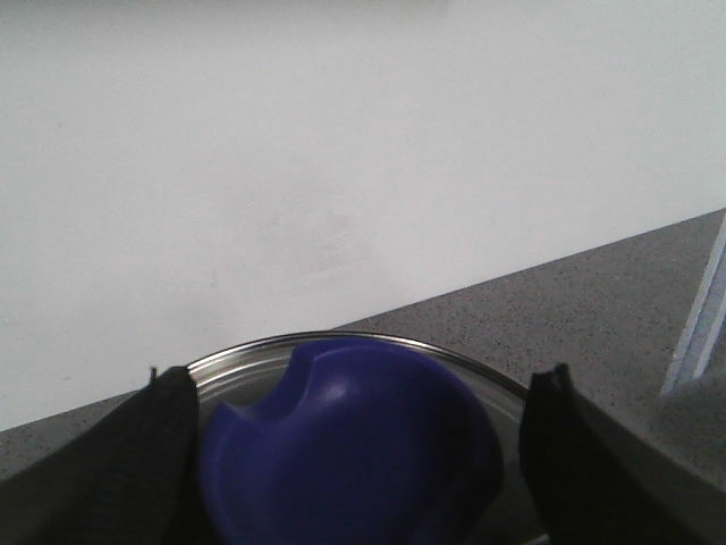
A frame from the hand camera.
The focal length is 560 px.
finger-to-glossy blue rounded knob gap:
10 millimeters
